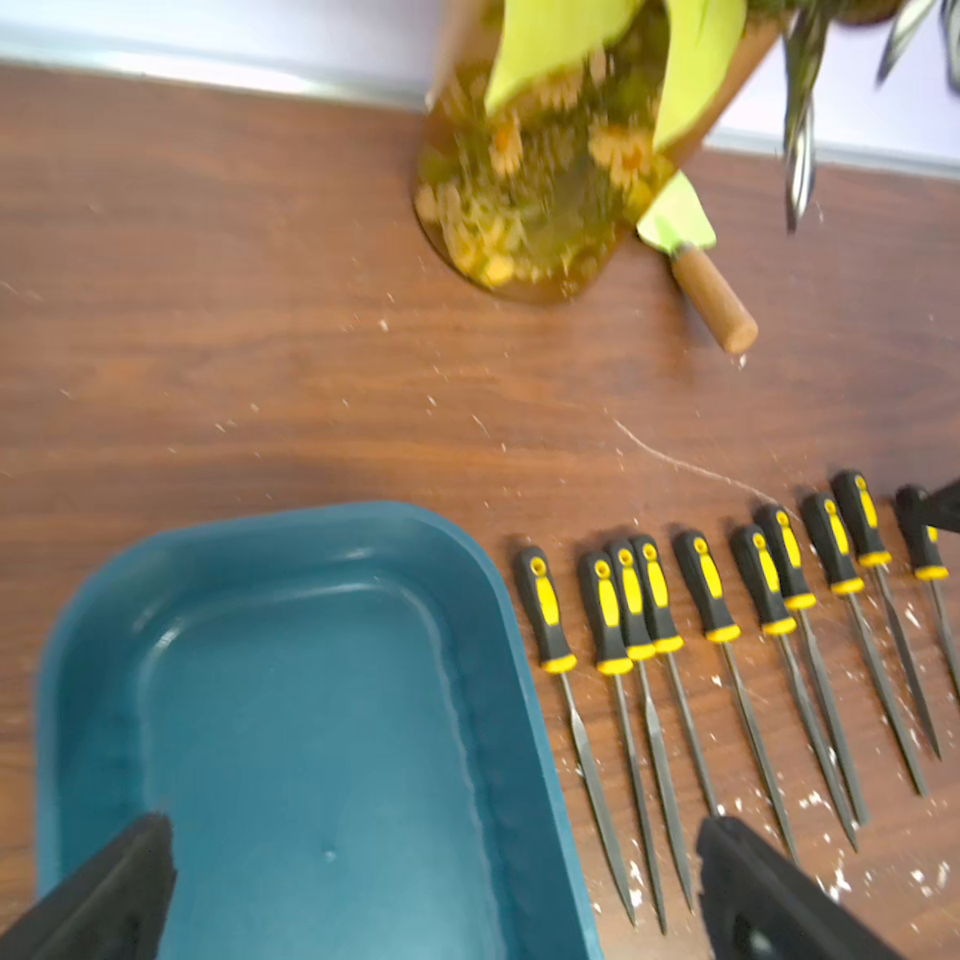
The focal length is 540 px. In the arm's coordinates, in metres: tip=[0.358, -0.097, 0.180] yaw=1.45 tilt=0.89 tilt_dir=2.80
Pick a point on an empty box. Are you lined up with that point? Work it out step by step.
Empty box: pixel (92, 665)
Spot straight below the gripper: (335, 785)
Error right in the picture ≈ -0.096 m
Error up in the picture ≈ 0.042 m
Picture right, in the arm's axes = (cos(yaw), sin(yaw)) = (cos(1.45), sin(1.45)) = (0.121, 0.993)
Picture up, in the arm's axes = (-sin(yaw), cos(yaw)) = (-0.993, 0.121)
Move = error right × picture right + error up × picture up = -0.096 × (0.121, 0.993) + 0.042 × (-0.993, 0.121) = (-0.053, -0.090) m
New position = tip + move = (0.358, -0.097) + (-0.053, -0.090) = (0.305, -0.187) m
Length of the move = √((-0.053)² + (-0.090)²) = 0.104 m
Lined up (within 0.02 m)? 0.104 ≥ 0.02, so no
